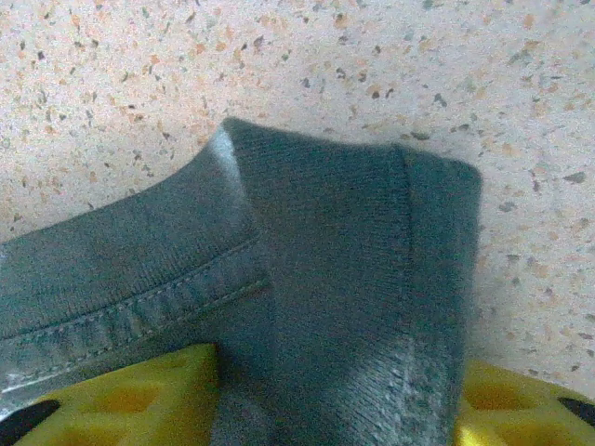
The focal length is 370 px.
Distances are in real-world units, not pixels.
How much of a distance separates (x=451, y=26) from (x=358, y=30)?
0.02 meters

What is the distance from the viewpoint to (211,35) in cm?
9.5

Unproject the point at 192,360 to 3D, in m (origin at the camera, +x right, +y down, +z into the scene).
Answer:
(-0.023, 0.029, 0.080)

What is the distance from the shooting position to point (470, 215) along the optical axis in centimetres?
8.2

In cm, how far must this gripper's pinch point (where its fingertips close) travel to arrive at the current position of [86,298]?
6.0

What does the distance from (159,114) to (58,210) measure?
0.160 ft

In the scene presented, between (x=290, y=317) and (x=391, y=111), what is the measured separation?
5.3 cm

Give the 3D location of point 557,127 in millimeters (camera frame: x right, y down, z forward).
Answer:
(55, -21, 77)

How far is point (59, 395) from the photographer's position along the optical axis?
6.6 centimetres

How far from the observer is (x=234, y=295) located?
88 mm

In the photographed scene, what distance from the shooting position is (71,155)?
0.11 metres

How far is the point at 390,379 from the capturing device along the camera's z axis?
0.07 metres

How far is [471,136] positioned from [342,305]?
0.05 metres

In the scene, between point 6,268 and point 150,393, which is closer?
point 150,393

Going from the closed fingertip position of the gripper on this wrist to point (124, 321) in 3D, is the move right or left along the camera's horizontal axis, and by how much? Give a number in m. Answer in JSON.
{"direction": "left", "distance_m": 0.046}

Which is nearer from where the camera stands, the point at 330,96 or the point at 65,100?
the point at 330,96

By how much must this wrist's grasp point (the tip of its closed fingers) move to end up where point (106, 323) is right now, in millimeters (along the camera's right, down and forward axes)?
(-51, -10, 0)

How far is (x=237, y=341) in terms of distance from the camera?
0.09 metres

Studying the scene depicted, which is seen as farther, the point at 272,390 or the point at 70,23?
the point at 70,23

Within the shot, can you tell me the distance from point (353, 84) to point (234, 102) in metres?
0.03

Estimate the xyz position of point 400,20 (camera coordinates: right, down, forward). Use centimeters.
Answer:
(2.3, -4.7, 8.3)

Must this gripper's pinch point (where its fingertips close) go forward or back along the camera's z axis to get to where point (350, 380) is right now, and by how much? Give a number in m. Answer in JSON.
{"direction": "back", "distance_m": 0.019}

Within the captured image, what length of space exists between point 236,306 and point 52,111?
8.6 centimetres

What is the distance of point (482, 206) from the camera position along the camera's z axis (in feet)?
0.27

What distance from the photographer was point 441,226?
0.07 meters
